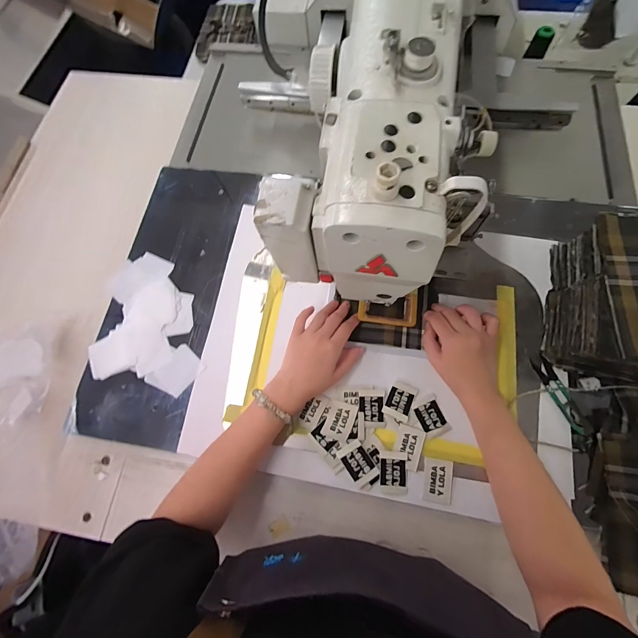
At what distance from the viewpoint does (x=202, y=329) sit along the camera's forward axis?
0.496 metres

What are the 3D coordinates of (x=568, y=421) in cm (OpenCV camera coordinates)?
(32.2, 13.0, 42.6)

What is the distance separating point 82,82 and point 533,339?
3.161ft

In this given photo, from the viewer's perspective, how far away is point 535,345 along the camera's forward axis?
44.8 cm

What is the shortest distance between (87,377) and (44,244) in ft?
0.932

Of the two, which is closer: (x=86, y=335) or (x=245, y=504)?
(x=245, y=504)

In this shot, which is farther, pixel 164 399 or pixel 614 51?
pixel 614 51

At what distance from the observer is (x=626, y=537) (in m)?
0.389

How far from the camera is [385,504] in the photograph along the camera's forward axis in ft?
1.457

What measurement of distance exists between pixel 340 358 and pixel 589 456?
1.084ft

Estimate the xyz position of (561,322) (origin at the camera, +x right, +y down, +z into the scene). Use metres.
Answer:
(0.317, 0.002, 0.420)

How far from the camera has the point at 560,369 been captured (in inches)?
17.29

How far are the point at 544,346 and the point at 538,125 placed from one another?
0.366 meters

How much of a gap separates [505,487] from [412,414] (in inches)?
4.88

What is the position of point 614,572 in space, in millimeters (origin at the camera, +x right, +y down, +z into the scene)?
(346, 293, 399)

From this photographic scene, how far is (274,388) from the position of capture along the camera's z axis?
0.420 meters

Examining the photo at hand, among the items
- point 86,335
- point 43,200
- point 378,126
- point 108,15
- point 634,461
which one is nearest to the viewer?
point 378,126

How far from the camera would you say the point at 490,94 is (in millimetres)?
499

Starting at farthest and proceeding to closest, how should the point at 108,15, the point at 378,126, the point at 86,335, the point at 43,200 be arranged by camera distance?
1. the point at 108,15
2. the point at 43,200
3. the point at 86,335
4. the point at 378,126

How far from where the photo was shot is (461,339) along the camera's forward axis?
1.335ft

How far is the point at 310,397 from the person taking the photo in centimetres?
43.1

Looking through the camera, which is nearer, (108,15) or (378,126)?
(378,126)

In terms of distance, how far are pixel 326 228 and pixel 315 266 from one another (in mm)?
88
